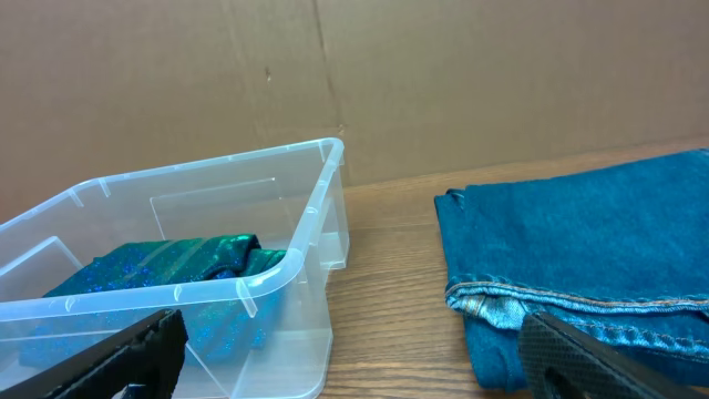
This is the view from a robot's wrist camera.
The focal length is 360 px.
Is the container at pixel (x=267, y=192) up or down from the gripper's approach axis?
down
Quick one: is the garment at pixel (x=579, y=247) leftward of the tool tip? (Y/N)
N
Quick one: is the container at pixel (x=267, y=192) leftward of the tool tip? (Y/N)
Y
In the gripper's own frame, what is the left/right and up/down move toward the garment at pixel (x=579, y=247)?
right: 198 mm and down: 97 mm
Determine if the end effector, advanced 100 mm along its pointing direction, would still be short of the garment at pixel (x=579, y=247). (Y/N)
Y
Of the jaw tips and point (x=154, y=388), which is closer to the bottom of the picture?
point (x=154, y=388)
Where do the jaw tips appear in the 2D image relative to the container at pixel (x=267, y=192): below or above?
below
